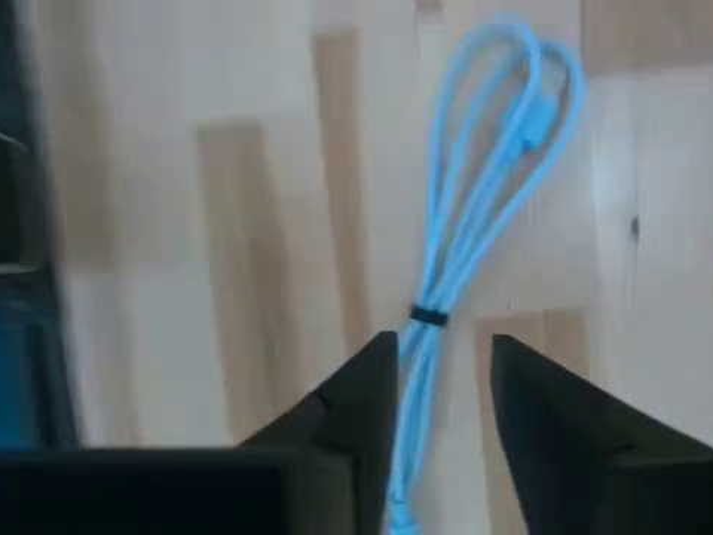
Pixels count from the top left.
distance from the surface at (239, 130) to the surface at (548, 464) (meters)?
0.15 meters.
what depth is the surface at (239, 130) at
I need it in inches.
7 inches.
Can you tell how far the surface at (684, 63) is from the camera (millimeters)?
144 millimeters.
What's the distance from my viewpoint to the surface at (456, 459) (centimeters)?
17 centimeters.
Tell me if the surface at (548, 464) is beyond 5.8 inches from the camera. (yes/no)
No.
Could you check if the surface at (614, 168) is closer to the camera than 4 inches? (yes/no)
No.
